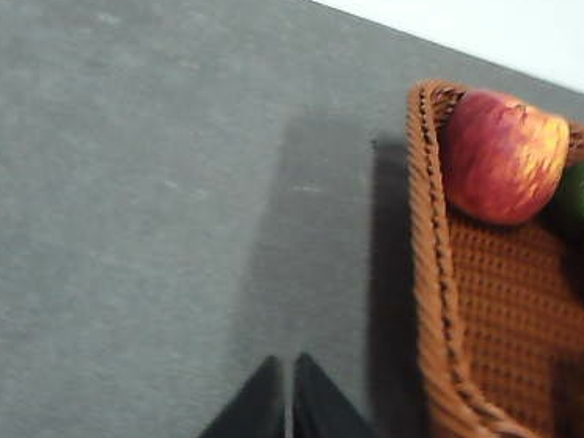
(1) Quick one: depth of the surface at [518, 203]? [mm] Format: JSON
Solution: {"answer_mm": 387}
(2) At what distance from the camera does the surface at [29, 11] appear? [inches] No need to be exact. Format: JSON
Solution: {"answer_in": 19}
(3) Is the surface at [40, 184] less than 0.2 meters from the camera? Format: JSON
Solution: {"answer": false}
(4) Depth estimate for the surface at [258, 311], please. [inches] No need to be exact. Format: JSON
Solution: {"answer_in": 12}
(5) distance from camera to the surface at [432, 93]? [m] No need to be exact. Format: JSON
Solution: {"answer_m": 0.42}
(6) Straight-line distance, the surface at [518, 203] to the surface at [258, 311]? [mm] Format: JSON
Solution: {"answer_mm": 165}
